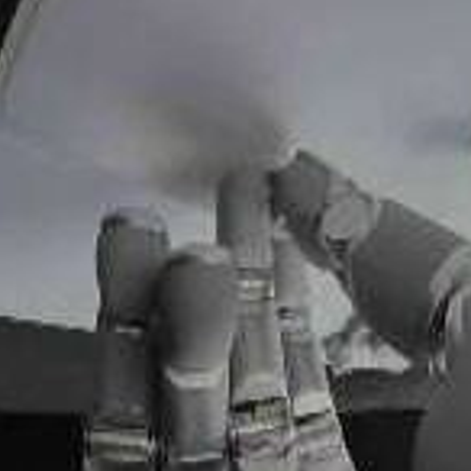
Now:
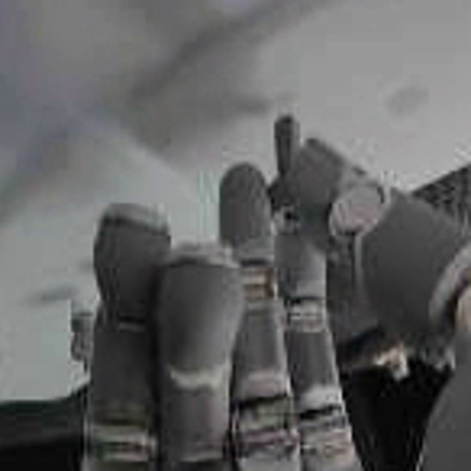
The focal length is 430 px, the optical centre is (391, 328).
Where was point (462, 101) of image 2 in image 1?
out of view
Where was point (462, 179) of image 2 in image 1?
out of view
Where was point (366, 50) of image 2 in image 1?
out of view
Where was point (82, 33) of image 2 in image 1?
out of view
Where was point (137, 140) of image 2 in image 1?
out of view
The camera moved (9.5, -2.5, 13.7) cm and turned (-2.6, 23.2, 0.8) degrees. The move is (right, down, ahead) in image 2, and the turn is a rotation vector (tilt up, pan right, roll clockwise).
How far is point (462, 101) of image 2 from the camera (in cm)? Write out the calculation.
In image 1: out of view, so can't triangulate
Estimated depth ~ 18.5 cm
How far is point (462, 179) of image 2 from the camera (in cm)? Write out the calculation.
In image 1: out of view, so can't triangulate
Estimated depth ~ 28.5 cm
